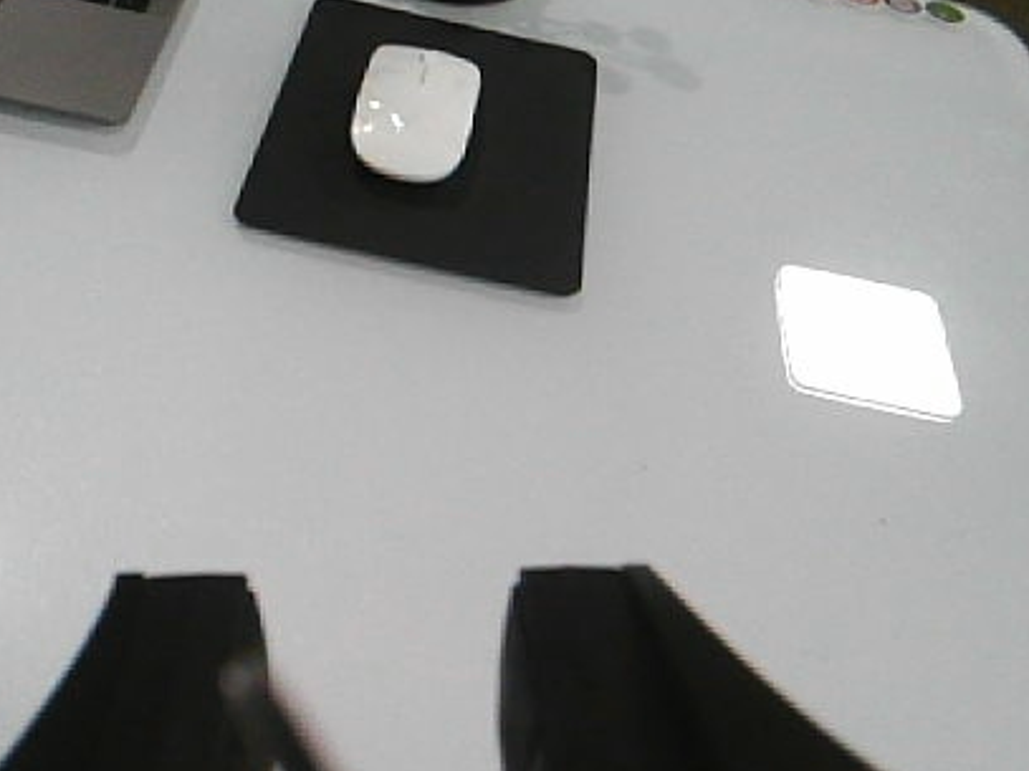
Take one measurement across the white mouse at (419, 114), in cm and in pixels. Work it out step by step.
True span: about 5.8 cm
Opposite edges: (355, 101), (471, 126)
Span in pixels = sqrt((471 - 355)^2 + (126 - 101)^2) = 119 px
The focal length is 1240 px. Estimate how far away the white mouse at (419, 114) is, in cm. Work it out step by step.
Depth = focal length * true span / span in pixels = 1240 * 5.8 / 119 = 60.4 cm
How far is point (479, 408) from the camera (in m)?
0.513
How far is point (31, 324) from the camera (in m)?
0.507
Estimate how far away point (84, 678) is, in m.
0.093
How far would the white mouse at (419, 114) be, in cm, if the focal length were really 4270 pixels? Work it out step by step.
Depth = focal length * true span / span in pixels = 4270 * 5.8 / 119 = 208.1 cm
